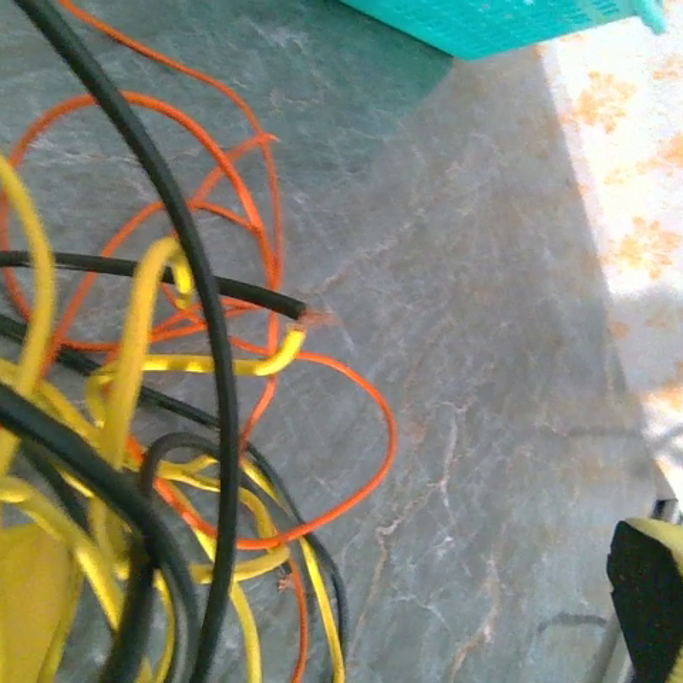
How far is the teal basket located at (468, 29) from my fingertips? (in cm)
28.9 cm.

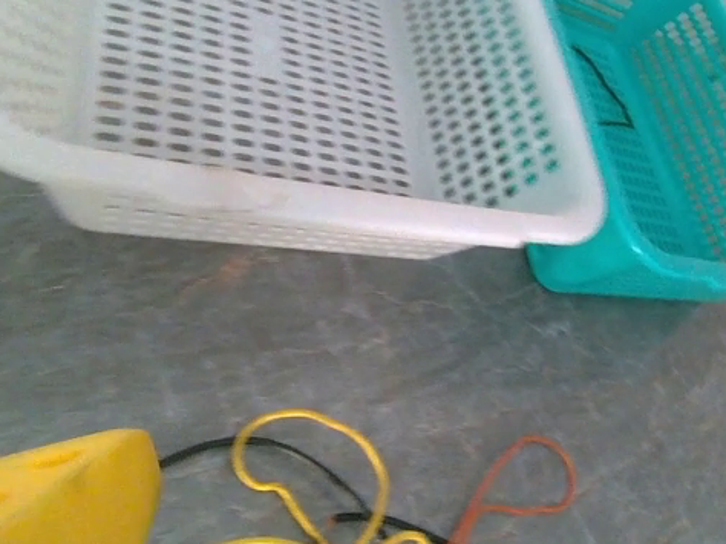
How far is the white basket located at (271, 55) from my fingertips? (in cm)
31.8 cm.

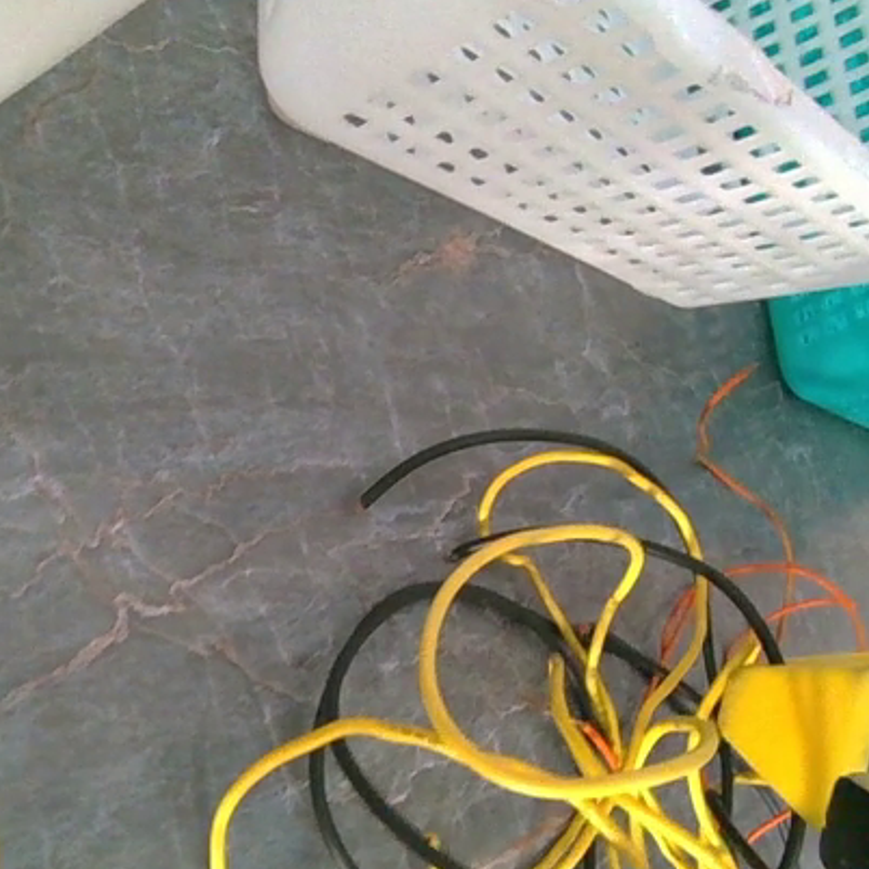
How far is the white basket located at (621, 124) from my fingertips? (in cm)
16.5 cm.

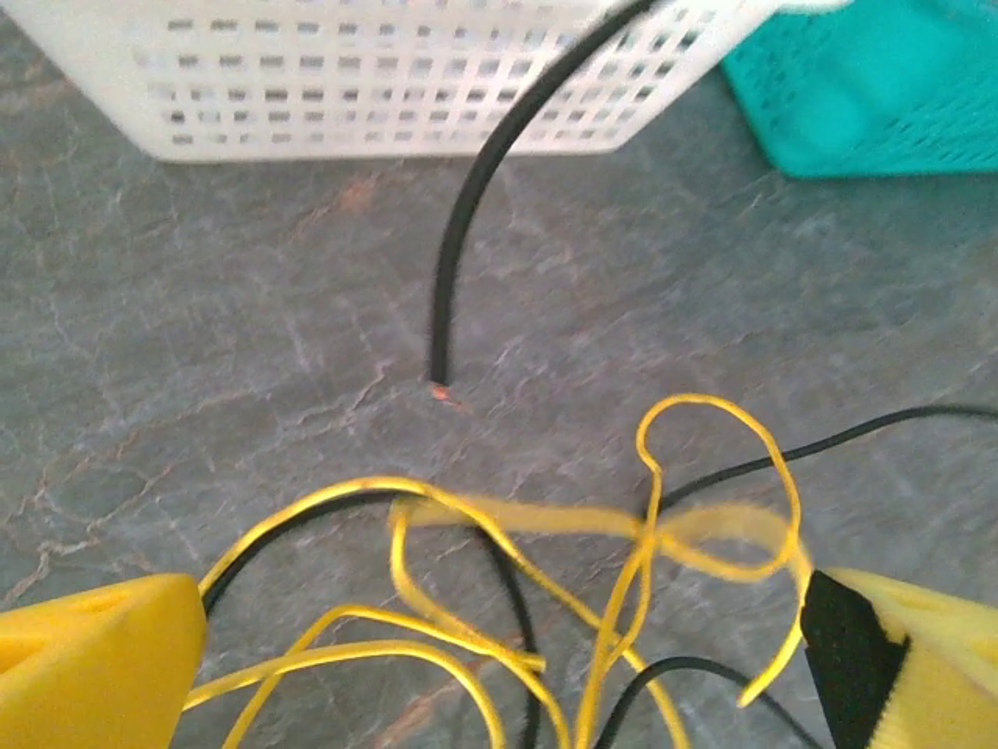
How far is the white basket located at (198, 78) from my fingertips? (in cm)
16.1 cm.

